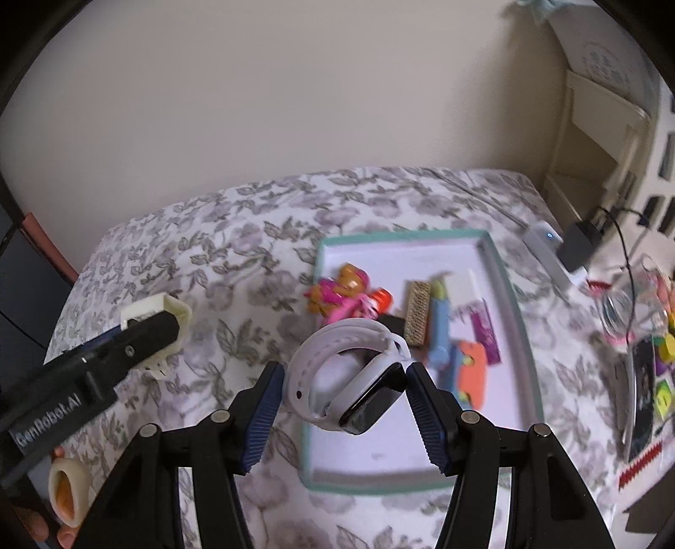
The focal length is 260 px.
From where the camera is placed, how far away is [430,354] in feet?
0.735

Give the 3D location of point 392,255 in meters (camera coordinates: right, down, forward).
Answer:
(0.067, -0.056, 0.340)

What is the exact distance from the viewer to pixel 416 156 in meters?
0.458

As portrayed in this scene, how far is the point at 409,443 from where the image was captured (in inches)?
8.49

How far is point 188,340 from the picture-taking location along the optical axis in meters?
0.320

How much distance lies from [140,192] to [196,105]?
13.63 inches

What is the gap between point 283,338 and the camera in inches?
11.90

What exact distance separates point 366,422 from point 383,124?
49.8 centimetres

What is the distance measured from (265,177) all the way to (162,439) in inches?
22.47

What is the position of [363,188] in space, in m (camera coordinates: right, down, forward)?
(0.038, -0.197, 0.439)

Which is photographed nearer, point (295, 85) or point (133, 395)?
point (133, 395)

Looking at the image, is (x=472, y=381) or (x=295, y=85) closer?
(x=472, y=381)

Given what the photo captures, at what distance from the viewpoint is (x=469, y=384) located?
21.6cm

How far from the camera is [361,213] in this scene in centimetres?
39.7

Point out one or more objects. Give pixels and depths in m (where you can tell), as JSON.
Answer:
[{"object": "teal-rimmed tray", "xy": [521, 338], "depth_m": 0.232}, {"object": "white smartwatch", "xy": [349, 381]}, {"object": "floral bedspread", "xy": [203, 270], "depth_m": 0.384}]

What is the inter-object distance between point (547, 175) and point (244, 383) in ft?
2.363

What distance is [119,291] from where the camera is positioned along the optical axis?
0.419m
